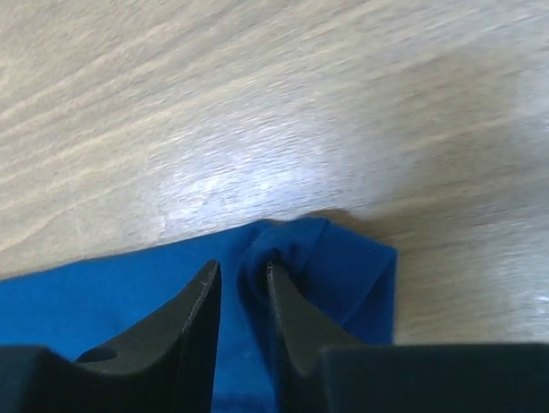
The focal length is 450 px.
the surface at (31,18) depth (from camera)	7.6 inches
the blue cloth at pixel (66,302) camera depth	8.3 inches
range the surface at (540,151) to the blue cloth at pixel (66,302)	8.1 inches
the surface at (540,151) range from camera	5.0 inches
range the surface at (31,18) to the surface at (40,162)	2.5 inches
